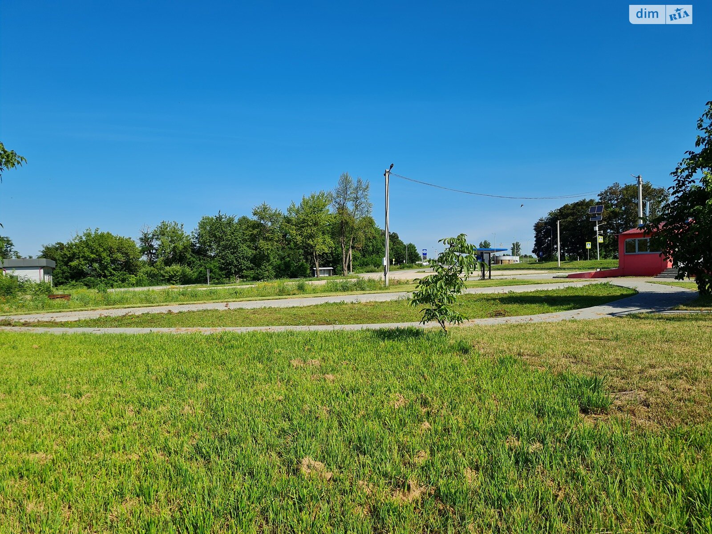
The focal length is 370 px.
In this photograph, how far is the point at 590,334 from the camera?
7.71 m

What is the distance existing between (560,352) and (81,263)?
56721mm

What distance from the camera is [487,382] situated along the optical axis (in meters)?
4.71

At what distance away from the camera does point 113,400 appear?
178 inches

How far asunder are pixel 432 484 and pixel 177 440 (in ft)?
7.44

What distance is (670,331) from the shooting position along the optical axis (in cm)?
769

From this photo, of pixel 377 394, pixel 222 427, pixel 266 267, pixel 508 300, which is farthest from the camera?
pixel 266 267

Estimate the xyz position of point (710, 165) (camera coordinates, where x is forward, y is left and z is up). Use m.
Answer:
(12.05, -11.54, 3.29)

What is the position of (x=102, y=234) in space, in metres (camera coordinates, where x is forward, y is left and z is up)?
(50.06, 34.26, 4.36)

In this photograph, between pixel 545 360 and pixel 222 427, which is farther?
pixel 545 360

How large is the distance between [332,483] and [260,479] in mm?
528

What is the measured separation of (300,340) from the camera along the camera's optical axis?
780 centimetres

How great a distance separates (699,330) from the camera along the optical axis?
7676 mm

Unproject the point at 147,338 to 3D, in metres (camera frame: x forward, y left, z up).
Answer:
(8.93, 5.03, -1.73)

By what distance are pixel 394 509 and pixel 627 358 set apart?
5124 millimetres

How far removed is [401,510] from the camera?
2.34m

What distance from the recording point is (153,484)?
268 cm

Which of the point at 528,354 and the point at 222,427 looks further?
the point at 528,354

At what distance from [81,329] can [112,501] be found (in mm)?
11667

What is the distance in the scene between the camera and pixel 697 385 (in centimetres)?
436

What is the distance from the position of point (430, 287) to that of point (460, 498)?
4.66 m

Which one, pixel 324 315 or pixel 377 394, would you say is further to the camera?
pixel 324 315

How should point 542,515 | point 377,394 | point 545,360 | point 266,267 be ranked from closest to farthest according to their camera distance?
point 542,515, point 377,394, point 545,360, point 266,267
